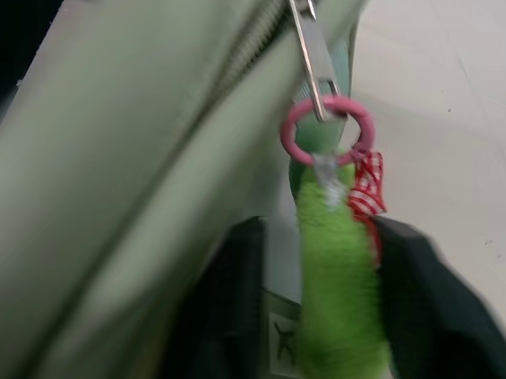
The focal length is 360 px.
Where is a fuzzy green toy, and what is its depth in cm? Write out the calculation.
Location: (343, 354)
Edge pixels: (303, 284), (378, 284)
Apparent size = 378 - 303 = 75 px
Actual size ≈ 1.8 cm
Depth = focal length * actual size / apparent size = 360 * 1.8 / 75 = 8.6 cm
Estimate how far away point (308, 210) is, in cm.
9.2
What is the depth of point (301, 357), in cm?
8.7
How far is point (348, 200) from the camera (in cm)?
9.3
